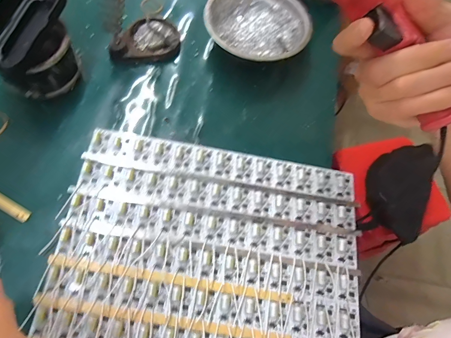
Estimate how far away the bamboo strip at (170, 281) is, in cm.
27.0
